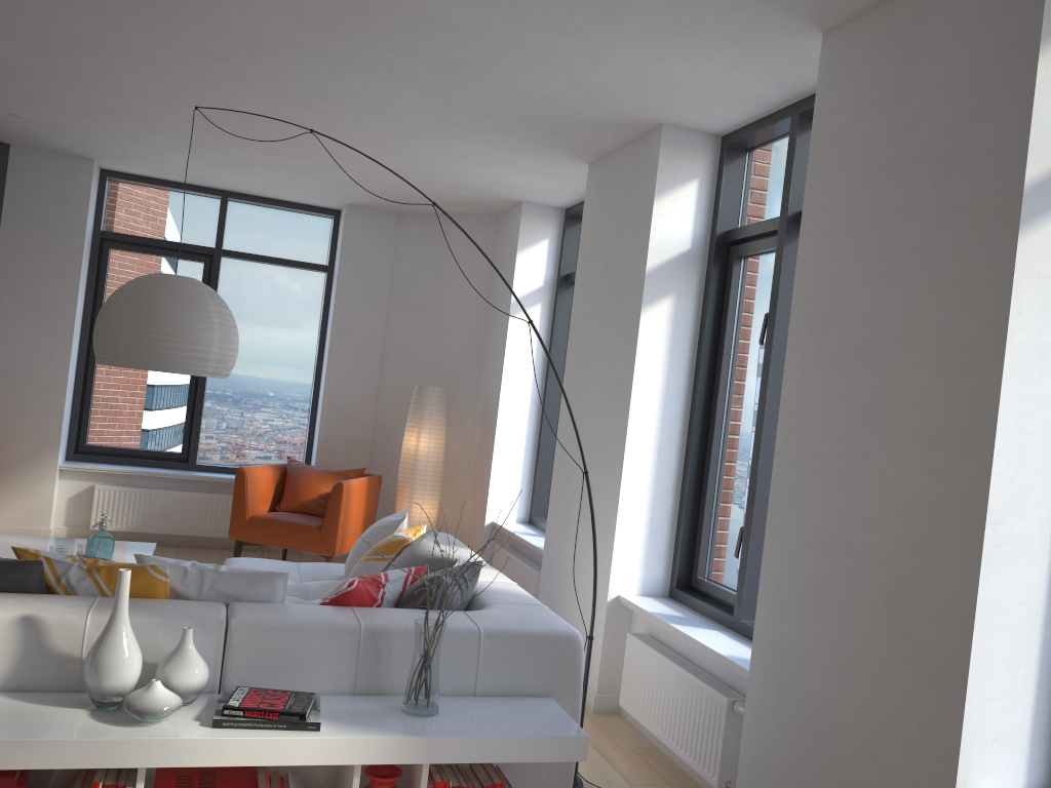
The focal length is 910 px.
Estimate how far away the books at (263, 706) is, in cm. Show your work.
Edge pixels: (225, 701), (312, 708)
Real size ~ 26.0 cm
Size in pixels = sqrt((312 - 225)**2 + (708 - 701)**2) = 87 px
Depth = focal length * real size / size in pixels = 910 * 26.0 / 87 = 272.0 cm
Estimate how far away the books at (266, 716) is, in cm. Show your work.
Edge pixels: (216, 707), (320, 711)
Real size ~ 31.2 cm
Size in pixels = sqrt((320 - 216)**2 + (711 - 707)**2) = 104 px
Depth = focal length * real size / size in pixels = 910 * 31.2 / 104 = 273.0 cm
